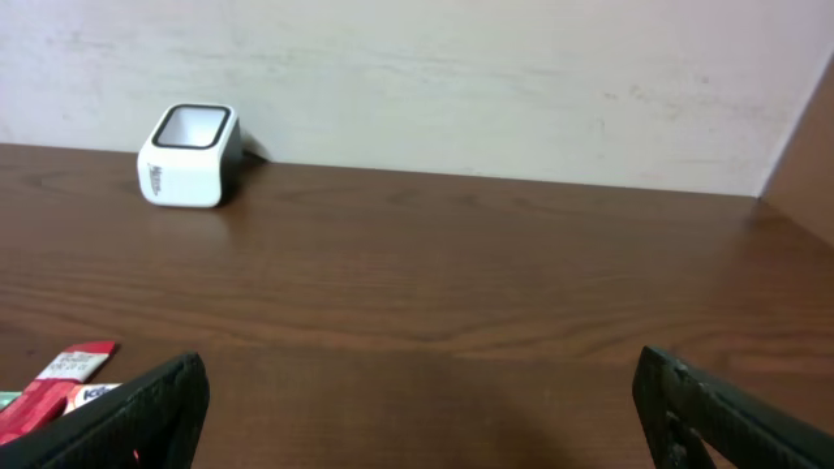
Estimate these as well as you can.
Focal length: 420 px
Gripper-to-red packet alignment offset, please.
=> 22.3 centimeters left and 12.5 centimeters down should do it.
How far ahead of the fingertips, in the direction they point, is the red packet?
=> 10.8 centimeters or so.
